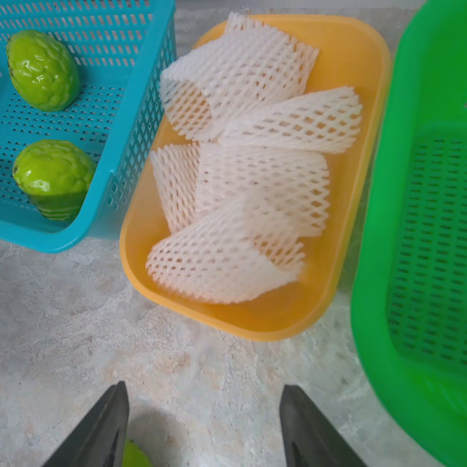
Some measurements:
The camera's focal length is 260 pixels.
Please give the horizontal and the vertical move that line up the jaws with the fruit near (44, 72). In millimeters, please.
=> left 184 / up 122
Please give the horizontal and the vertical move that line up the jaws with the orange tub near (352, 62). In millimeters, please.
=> right 121 / up 119
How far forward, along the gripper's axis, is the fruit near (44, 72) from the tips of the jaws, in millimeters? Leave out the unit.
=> 287
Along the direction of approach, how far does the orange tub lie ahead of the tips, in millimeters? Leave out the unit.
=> 193
